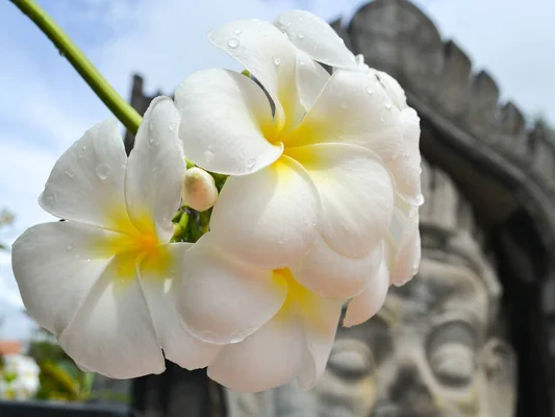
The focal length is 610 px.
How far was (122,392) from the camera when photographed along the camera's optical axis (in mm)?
1106

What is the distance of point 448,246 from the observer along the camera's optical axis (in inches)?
34.3

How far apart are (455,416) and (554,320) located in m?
0.21

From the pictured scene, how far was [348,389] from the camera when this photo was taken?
787mm

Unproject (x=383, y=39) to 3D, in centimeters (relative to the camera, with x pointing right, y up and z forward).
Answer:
(15, 24, 87)

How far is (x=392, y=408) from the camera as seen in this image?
31.2 inches

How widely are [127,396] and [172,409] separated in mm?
207

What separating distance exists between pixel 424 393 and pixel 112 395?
565 millimetres

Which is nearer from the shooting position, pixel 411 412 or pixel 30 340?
pixel 411 412

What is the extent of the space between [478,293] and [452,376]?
13cm

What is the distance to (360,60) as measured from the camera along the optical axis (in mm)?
200

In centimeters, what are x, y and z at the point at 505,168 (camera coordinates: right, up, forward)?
(32, 6, 86)

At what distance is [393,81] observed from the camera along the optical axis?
21 cm

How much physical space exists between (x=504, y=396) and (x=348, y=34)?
1.93 ft

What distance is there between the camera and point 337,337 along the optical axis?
0.81 metres

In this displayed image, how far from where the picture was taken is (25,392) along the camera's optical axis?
1245 mm

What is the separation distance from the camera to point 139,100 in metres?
0.78

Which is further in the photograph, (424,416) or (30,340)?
(30,340)

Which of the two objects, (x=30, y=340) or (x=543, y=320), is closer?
(x=543, y=320)

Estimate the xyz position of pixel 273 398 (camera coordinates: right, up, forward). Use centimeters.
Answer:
(-1, -25, 80)

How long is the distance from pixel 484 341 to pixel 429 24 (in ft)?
1.57

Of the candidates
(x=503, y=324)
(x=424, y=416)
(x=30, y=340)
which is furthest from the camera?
(x=30, y=340)

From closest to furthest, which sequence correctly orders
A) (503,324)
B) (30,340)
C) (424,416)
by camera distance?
1. (424,416)
2. (503,324)
3. (30,340)
